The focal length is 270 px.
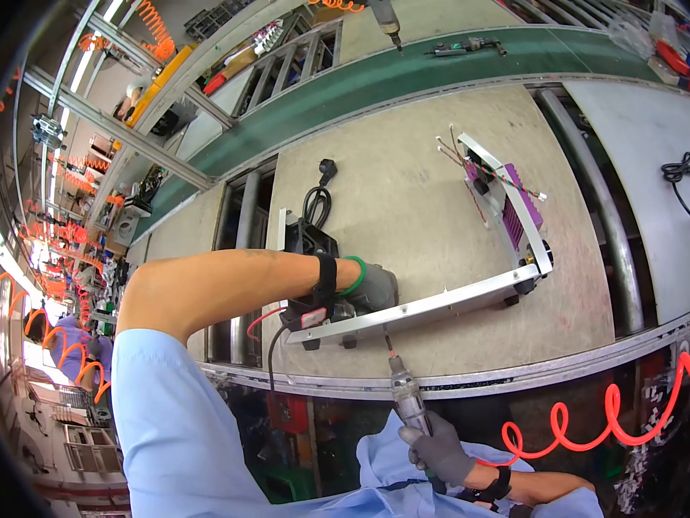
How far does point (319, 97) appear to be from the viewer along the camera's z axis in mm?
755

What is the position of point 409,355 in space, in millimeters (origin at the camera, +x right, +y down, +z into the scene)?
(104, 158, 405)

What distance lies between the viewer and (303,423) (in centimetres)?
85.2

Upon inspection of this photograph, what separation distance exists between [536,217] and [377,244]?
297 millimetres

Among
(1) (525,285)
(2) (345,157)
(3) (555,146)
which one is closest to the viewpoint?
(1) (525,285)

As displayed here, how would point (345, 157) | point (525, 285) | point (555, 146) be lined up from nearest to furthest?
point (525, 285), point (555, 146), point (345, 157)

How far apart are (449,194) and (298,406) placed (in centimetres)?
86.1

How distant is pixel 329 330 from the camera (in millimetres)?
326

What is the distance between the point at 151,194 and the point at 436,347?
1704mm

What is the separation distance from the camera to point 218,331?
2.640 feet

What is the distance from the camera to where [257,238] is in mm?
803

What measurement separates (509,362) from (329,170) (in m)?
0.52

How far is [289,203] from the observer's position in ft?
2.08

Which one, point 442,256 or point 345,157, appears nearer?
point 442,256

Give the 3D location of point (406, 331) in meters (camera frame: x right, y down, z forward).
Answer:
(0.099, 0.117, 0.411)

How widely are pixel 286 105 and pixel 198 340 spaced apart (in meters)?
0.84

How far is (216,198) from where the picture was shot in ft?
2.78

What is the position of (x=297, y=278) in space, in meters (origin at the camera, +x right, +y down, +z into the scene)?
(-0.051, 0.021, 0.282)

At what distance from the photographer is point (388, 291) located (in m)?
0.36

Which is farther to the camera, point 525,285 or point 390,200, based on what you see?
point 390,200

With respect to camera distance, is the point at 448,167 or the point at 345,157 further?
the point at 345,157

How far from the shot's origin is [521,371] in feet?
1.03

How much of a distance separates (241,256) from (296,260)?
2.47 inches
